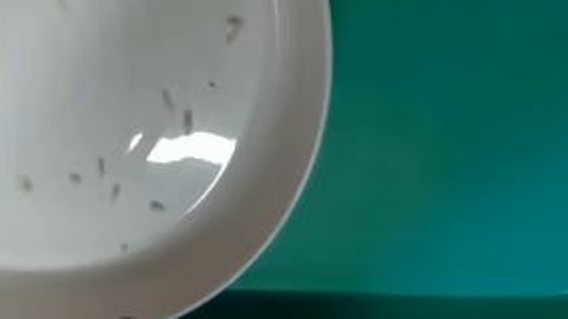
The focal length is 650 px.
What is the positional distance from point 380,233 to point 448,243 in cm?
1.9

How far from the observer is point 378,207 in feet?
0.62

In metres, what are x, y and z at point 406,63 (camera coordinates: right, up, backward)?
(0.029, 0.024, -0.168)

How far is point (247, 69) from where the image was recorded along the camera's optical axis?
16.3 centimetres

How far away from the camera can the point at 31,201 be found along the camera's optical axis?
0.19 m

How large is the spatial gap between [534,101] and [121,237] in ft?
0.38

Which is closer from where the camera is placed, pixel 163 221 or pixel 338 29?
pixel 338 29

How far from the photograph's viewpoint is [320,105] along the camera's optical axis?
0.16 metres

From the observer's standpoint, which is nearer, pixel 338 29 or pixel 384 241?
pixel 338 29

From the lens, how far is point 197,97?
16.7 cm

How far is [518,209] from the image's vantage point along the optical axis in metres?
0.19

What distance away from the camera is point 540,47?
166mm

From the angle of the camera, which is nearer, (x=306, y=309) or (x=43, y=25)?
(x=43, y=25)

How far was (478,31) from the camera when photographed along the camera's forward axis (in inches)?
6.46

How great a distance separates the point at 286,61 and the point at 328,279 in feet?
0.25

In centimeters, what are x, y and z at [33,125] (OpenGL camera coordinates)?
(-7.0, 0.9, -17.4)

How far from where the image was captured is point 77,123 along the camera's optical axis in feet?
0.57

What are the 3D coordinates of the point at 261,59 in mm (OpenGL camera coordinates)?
(-6, 25, -161)

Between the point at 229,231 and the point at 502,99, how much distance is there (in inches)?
3.04

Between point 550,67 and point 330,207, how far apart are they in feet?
0.22
